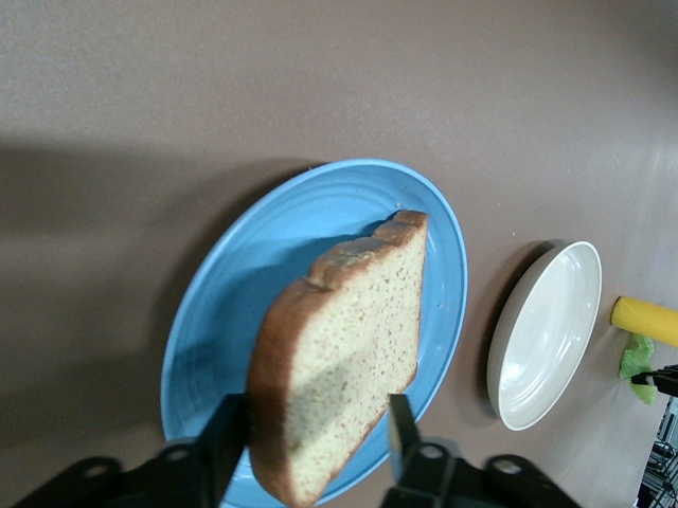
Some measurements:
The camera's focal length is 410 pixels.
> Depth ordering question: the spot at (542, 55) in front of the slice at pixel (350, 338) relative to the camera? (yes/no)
no
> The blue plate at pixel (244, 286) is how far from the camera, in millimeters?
189 mm
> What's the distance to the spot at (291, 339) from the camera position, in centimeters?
15.0 cm
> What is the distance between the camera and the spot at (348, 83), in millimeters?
208 mm
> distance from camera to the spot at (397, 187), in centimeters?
22.0 cm
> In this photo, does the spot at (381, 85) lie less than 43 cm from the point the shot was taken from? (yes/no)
yes
